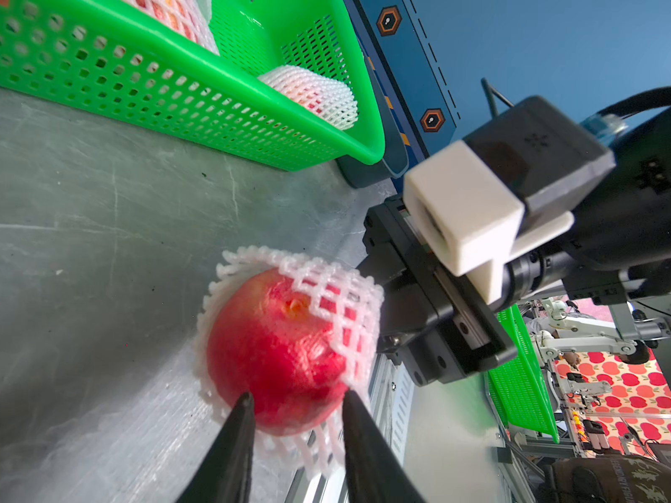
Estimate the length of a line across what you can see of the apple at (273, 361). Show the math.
Physical size ≈ 4.1 cm
Edge pixels: (230, 404), (319, 317)
Size in pixels = √((319 - 230)² + (404 - 317)²) = 124 px
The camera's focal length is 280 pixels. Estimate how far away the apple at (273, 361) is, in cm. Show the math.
Depth = focal length · physical size / size in pixels = 280 · 4.1 / 124 = 9.3 cm
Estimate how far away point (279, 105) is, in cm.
15.7
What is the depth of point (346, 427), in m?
0.084
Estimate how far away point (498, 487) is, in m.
0.561
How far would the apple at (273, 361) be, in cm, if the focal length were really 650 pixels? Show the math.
Depth = focal length · physical size / size in pixels = 650 · 4.1 / 124 = 21.5 cm
